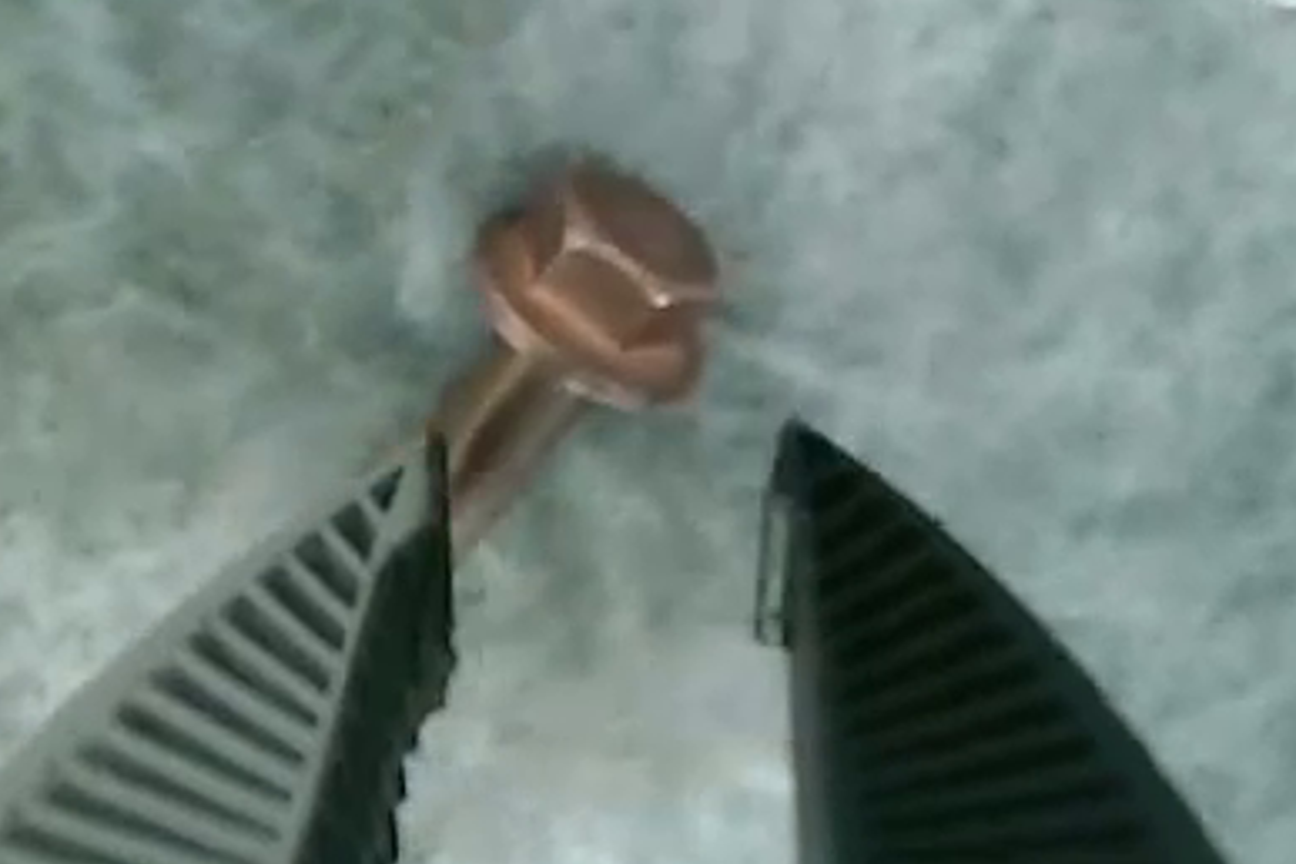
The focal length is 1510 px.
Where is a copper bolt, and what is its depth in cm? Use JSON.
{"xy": [594, 276], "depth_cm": 12.2}
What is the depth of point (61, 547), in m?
0.148
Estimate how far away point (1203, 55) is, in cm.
12.9
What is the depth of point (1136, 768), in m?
0.095
